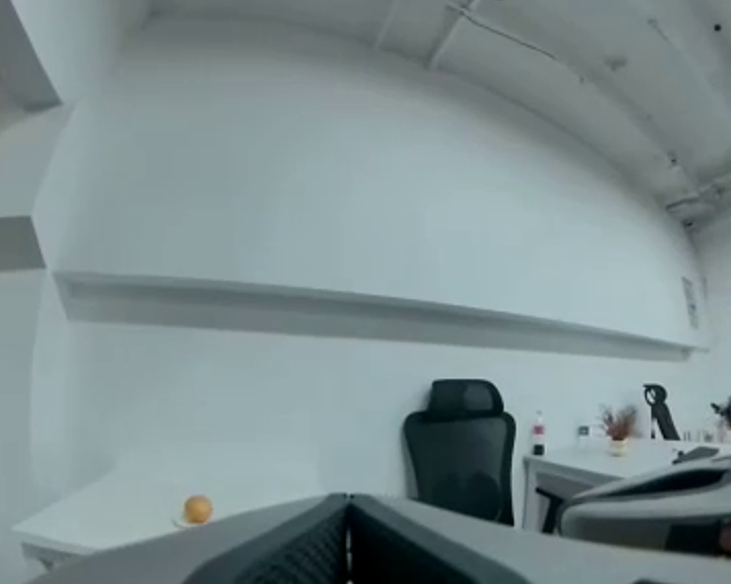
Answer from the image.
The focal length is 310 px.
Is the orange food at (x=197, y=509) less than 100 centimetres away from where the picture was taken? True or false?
true
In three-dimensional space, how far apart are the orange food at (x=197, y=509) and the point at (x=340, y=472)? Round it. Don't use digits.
sixty-seven centimetres
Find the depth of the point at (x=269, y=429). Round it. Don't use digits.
one hundred ten centimetres
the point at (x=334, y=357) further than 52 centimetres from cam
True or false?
true
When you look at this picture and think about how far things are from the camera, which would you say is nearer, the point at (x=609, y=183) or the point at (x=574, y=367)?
the point at (x=574, y=367)
